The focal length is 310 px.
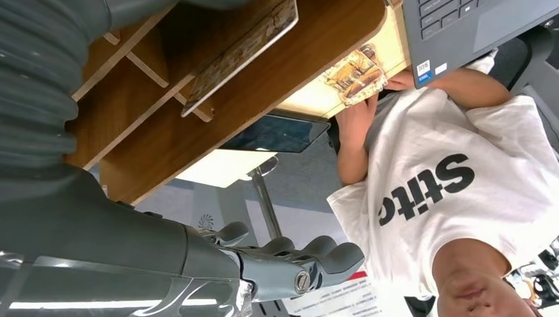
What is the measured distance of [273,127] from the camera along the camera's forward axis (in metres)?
0.403

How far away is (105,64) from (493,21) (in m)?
0.408

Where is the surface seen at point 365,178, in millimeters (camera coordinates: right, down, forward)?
(234, 55, 824)

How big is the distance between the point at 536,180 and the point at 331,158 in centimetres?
146.6

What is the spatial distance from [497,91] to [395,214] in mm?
348

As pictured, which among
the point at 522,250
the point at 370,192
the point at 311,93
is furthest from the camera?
the point at 370,192

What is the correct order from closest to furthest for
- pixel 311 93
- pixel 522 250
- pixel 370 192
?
1. pixel 311 93
2. pixel 522 250
3. pixel 370 192

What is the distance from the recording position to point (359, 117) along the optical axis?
2.181 feet

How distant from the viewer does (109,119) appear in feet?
0.565

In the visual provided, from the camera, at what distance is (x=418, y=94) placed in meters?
0.731

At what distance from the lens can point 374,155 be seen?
2.539 ft

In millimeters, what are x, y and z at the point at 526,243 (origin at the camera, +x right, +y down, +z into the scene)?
(486, 166, 583)

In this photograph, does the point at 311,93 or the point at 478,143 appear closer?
the point at 311,93

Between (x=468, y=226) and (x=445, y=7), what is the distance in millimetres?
475

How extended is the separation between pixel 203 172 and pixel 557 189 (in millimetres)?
668

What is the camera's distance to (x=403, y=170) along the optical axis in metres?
0.731

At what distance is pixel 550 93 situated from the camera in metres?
2.112

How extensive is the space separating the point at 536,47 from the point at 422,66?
1.898 feet

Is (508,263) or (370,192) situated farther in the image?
(370,192)

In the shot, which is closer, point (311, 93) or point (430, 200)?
point (311, 93)

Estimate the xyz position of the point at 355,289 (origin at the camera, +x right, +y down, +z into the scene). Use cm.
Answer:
(147.2, 253.1, 576.8)

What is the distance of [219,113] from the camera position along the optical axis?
0.167 meters

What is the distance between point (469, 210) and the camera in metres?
0.619
